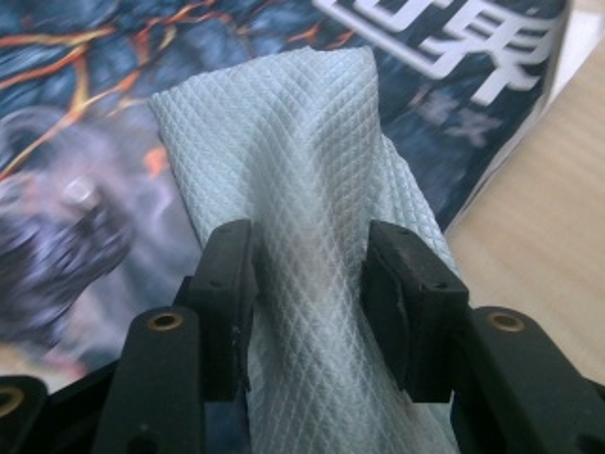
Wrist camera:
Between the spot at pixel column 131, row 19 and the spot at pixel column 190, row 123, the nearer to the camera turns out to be the spot at pixel column 190, row 123.
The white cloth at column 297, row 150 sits 8.5 centimeters from the camera.
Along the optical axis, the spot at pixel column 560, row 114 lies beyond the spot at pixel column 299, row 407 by 8.6 centimeters.
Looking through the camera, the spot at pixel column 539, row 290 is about 13.5 centimeters away.
